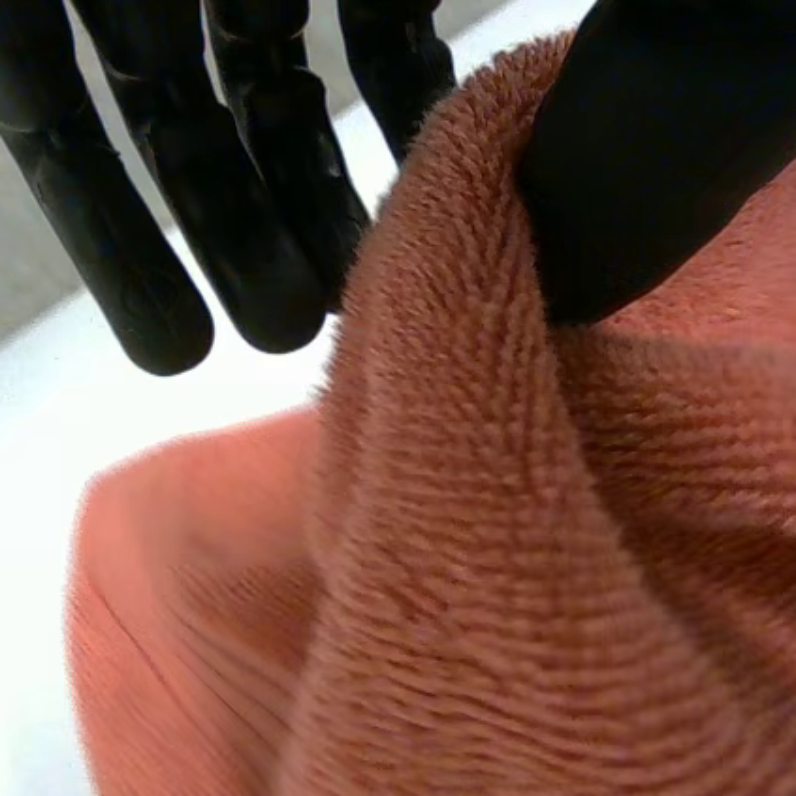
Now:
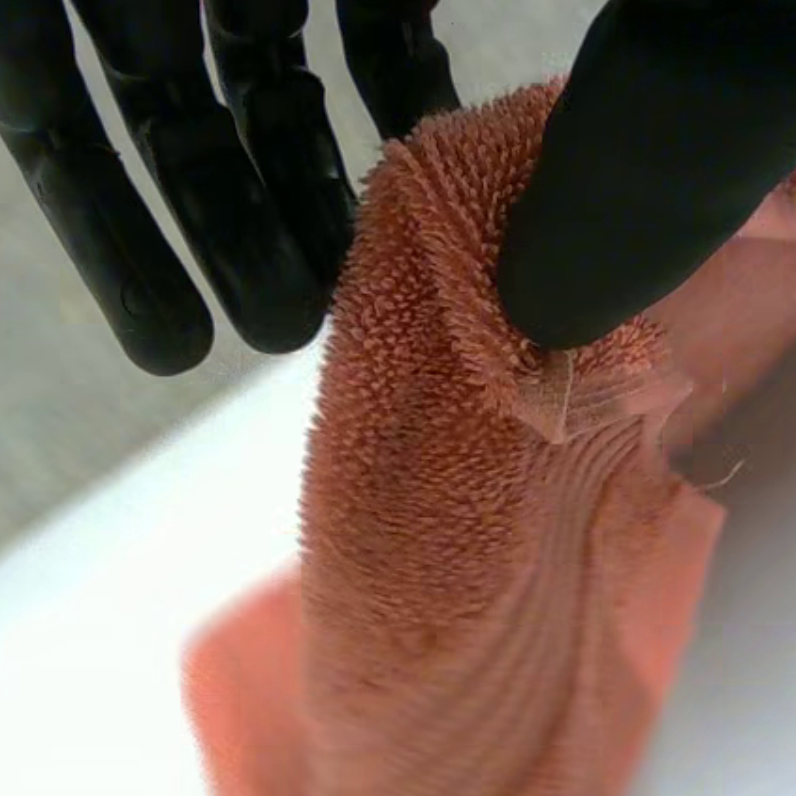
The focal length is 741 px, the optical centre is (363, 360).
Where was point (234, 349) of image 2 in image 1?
hidden
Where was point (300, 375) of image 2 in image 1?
hidden
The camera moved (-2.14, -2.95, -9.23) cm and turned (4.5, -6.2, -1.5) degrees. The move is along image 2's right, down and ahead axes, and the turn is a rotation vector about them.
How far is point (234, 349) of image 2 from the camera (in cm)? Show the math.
Match in image 1: hidden, so can't triangulate
Estimated depth ≈ 72.2 cm
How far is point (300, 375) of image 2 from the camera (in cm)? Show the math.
Match in image 1: hidden, so can't triangulate
Estimated depth ≈ 67.1 cm
